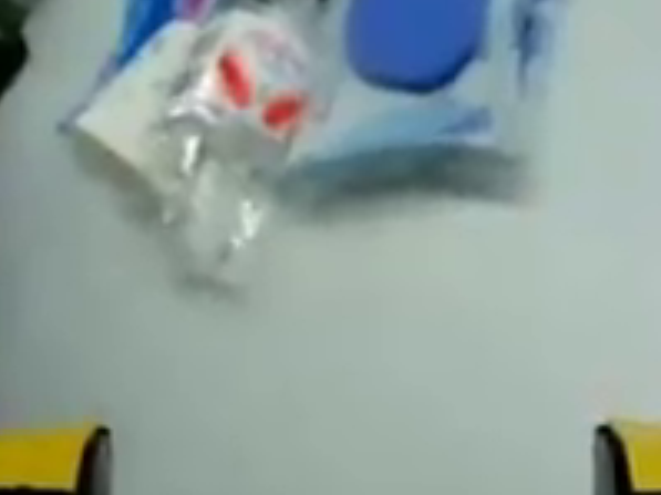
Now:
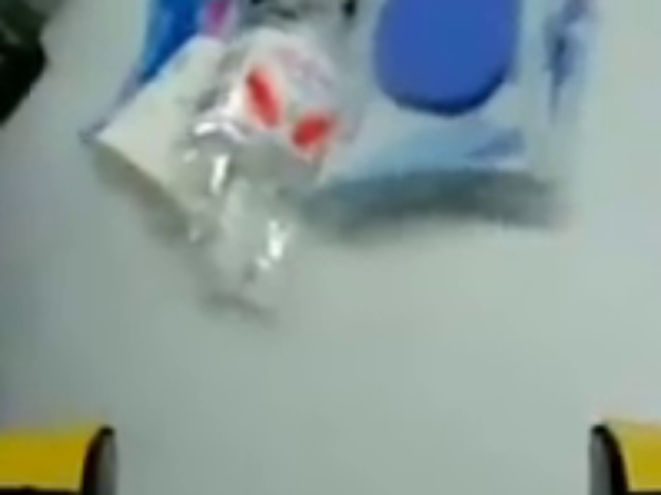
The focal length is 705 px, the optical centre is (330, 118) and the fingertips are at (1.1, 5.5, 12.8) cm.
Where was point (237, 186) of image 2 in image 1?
[208, 167]
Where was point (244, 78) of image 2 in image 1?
[216, 60]
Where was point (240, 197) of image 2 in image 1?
[212, 178]
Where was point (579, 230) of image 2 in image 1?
[548, 206]
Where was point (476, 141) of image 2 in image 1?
[447, 118]
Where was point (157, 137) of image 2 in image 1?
[133, 121]
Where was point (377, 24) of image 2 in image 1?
[349, 7]
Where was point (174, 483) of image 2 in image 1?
[155, 470]
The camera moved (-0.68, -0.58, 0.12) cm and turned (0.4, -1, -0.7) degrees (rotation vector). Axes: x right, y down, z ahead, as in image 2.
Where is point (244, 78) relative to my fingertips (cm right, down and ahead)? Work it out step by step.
Same point in image 1: (216, 60)
Lens distortion: small
With the camera's turn undone = (216, 60) rotated by (-0.4, 1, 0.7) degrees = (229, 64)
Parallax in x = 229 - 244 = -15 px
Pixels from centre = 229 - 330 = -101 px
Depth = (focal length * move right - pixels from centre * move ahead) / parallax = (705 * (-0.68) - (-101) * 0.12) / (-15) = (-479.4 - (-12.12)) / (-15) = -467.28 / (-15) = 31.2 cm
Right of the camera = (x - centre x) * depth / focal length = (244 - 330) * 31.2 / 705 = -3.8 cm
Down from the camera = (y - centre y) * depth / focal length = (78 - 118) * 31.2 / 705 = -1.8 cm
From the fingertips = (right, down, depth) - fingertips = (-3.8, -1.8, 31.2) - (1.1, 5.5, 12.8) = (-4.9, -7.3, 18.4) cm
Between the fingers? no
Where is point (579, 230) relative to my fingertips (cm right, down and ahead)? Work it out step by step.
Same point in image 1: (548, 206)
Lens distortion: too large to triangulate
Depth by eye ~ 22.9 cm
Right of the camera ~ 8.5 cm
Down from the camera ~ 3.8 cm
From the fingertips = (right, down, depth) - fingertips = (8.5, 3.8, 22.9) - (1.1, 5.5, 12.8) = (7.4, -1.7, 10.1) cm
Between the fingers? no
